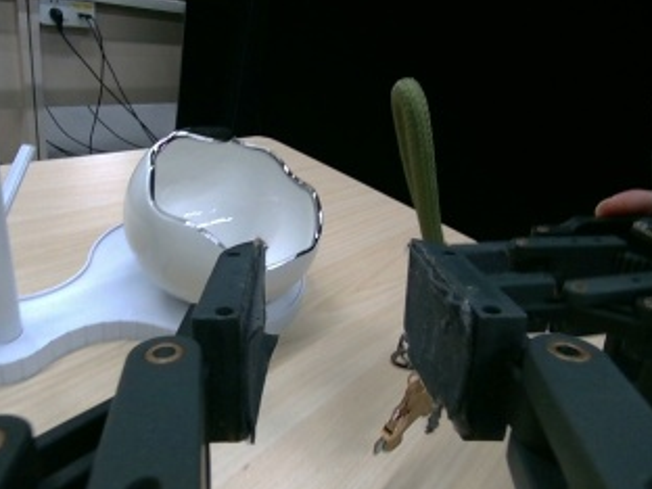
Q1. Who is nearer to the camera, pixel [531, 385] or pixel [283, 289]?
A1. Pretty sure it's pixel [531, 385].

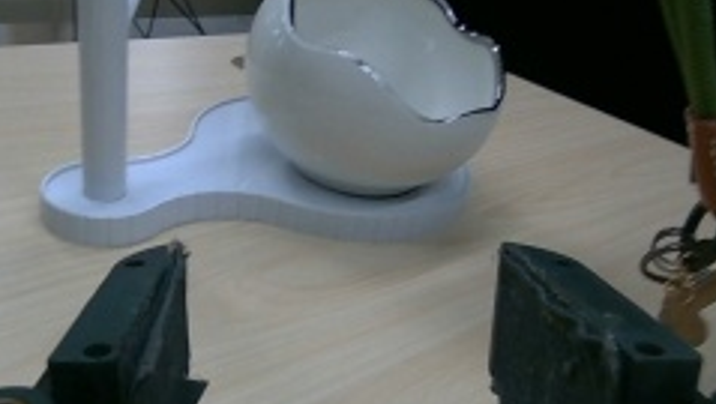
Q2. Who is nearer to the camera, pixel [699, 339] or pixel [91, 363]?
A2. Pretty sure it's pixel [91, 363].

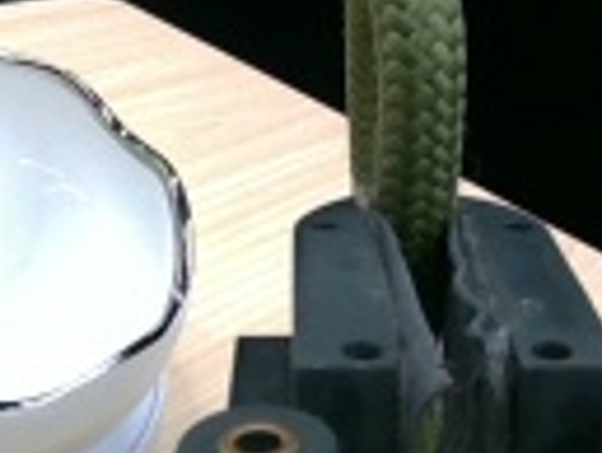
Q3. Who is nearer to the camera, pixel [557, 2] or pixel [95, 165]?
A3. Pretty sure it's pixel [95, 165].

